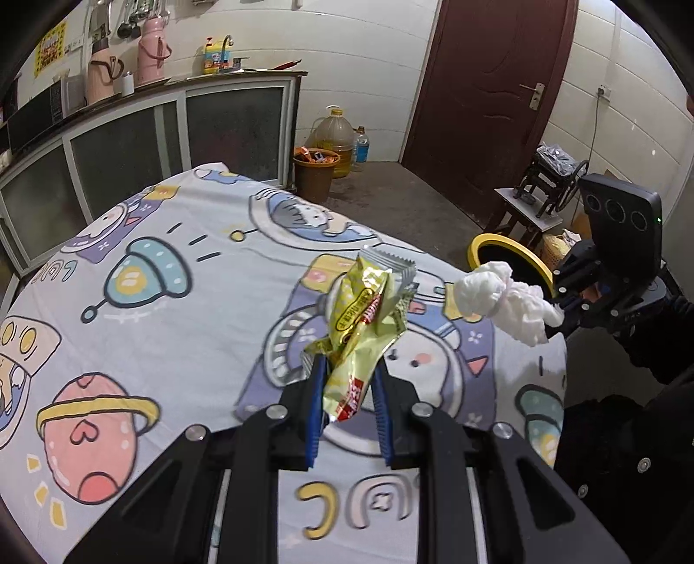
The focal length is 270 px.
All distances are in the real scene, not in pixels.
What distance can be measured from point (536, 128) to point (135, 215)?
180.2 centimetres

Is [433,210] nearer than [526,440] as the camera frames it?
No

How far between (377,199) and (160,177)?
4.164 ft

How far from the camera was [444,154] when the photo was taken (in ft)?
5.660

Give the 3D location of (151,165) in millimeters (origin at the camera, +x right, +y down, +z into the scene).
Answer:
(-872, -579, 842)

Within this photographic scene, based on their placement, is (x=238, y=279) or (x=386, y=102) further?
(x=386, y=102)

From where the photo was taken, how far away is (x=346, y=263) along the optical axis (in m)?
0.362

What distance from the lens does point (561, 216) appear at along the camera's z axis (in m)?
1.079

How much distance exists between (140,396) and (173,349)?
0.065 meters

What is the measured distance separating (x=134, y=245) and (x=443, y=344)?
470 mm

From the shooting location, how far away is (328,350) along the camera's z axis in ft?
0.383

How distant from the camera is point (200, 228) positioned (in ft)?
1.192

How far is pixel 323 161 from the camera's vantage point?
1309mm

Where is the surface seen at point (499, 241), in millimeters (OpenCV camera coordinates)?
(396, -142, 606)

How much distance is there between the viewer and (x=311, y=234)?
0.388 m

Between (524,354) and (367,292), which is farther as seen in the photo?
(524,354)

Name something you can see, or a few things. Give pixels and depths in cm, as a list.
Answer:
- cartoon-print tablecloth [182,330]: 25.3 cm
- yellow snack wrapper [369,312]: 11.9 cm

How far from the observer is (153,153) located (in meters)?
0.809
